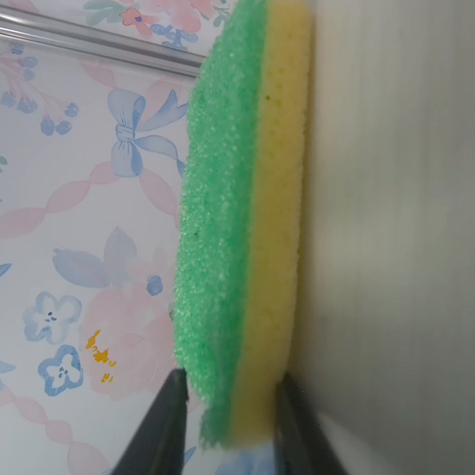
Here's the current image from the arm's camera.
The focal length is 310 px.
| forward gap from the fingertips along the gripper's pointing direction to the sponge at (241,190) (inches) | 0.7 |
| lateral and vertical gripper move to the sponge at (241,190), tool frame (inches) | right 0.2, up 2.1 |
